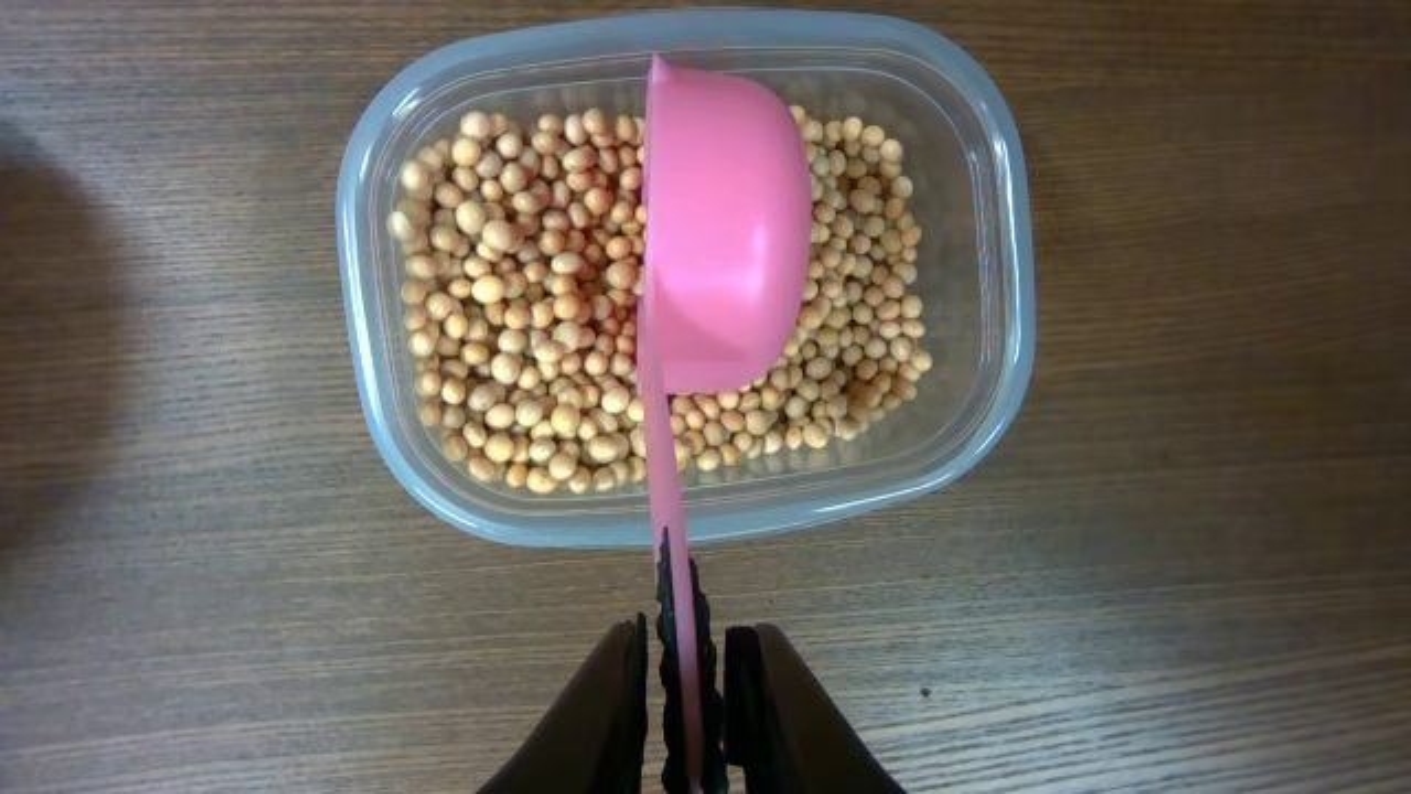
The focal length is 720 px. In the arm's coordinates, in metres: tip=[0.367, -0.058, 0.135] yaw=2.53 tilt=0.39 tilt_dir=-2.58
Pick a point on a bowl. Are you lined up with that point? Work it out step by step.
Bowl: pixel (854, 65)
Spot straight below the gripper: (696, 658)
Gap right in the picture ≈ 0.049 m
Gap up in the picture ≈ 0.109 m
Picture right, in the arm's axes = (cos(yaw), sin(yaw)) = (cos(2.53), sin(2.53)) = (-0.819, 0.574)
Picture up, in the arm's axes = (-sin(yaw), cos(yaw)) = (-0.574, -0.819)
Move = gap right × picture right + gap up × picture up = 0.049 × (-0.819, 0.574) + 0.109 × (-0.574, -0.819) = (-0.103, -0.061) m
Target = tip + move = (0.367, -0.058) + (-0.103, -0.061) = (0.264, -0.119) m
Length of the move = √((-0.103)² + (-0.061)²) = 0.120 m
Lined up (within 0.02 m)? 0.120 ≥ 0.02, so no
